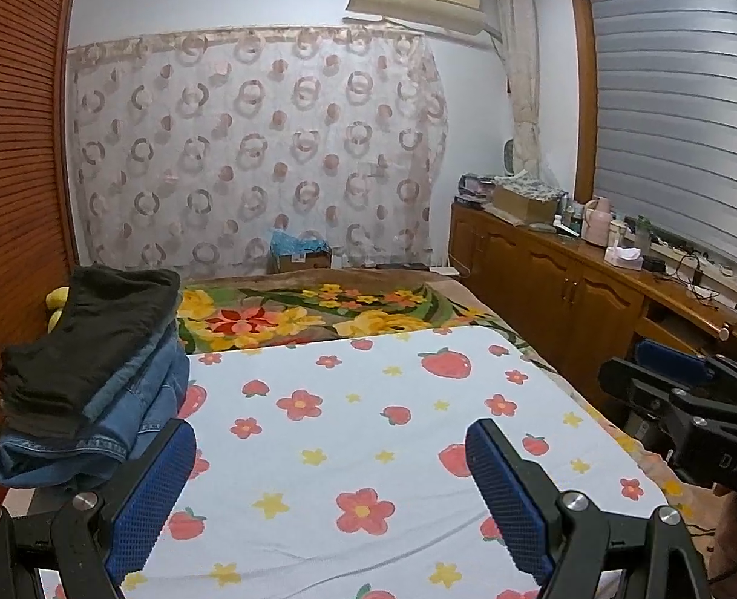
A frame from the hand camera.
**Question:** Which one's further back, the spot at (526, 301) or the spot at (587, 276)?
**Answer:** spot at (526, 301)

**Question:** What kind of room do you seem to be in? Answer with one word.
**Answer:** Bedroom

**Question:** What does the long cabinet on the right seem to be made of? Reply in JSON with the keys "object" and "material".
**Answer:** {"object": "cabinet", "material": "wood"}

**Question:** What's the camera's distance to the strawberry-print sheet at pixel (370, 434)? Report lengths in meters. Digits only.
**Answer:** 0.38

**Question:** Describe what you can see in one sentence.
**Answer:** My gripper fingers are in front of a bed spread with a white sheet printed with strawberries and flowers, with a stack of folded clothes on the left, a patterned curtain behind, and a wooden cabinet holding assorted items on the right.

